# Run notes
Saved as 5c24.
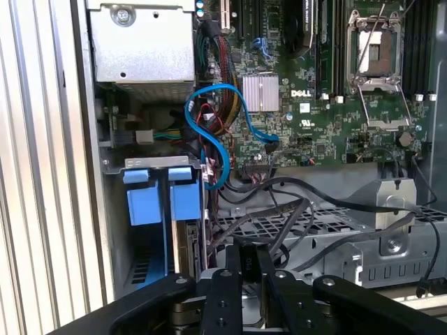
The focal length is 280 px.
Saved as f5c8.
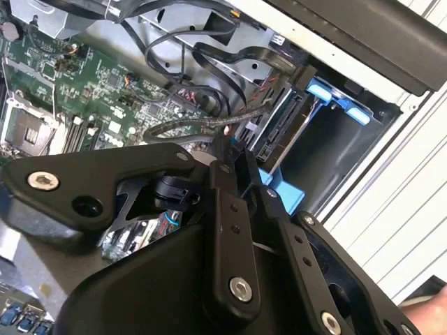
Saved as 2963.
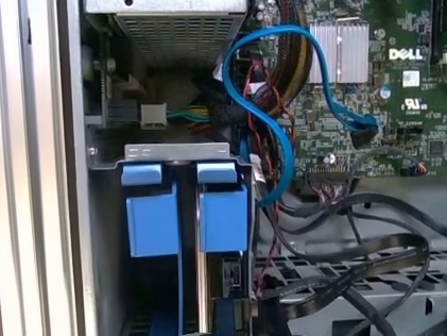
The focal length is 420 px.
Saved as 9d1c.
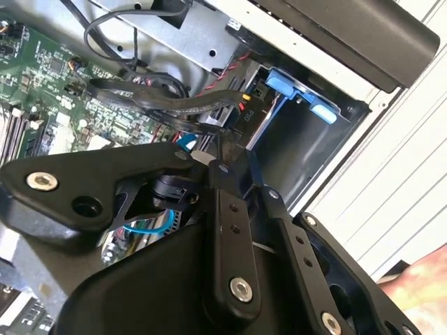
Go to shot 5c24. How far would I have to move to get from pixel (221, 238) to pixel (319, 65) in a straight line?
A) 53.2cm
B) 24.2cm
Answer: B
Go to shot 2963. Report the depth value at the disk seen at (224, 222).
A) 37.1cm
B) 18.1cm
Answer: B
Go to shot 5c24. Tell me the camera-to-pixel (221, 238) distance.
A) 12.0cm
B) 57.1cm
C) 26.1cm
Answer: C
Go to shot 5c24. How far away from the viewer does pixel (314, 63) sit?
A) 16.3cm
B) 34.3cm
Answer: B
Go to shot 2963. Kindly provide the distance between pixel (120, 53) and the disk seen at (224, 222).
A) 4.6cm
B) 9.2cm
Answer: B
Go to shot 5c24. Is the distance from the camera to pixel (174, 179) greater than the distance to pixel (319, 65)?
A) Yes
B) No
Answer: B
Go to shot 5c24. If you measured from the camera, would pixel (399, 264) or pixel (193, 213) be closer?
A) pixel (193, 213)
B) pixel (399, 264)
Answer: A
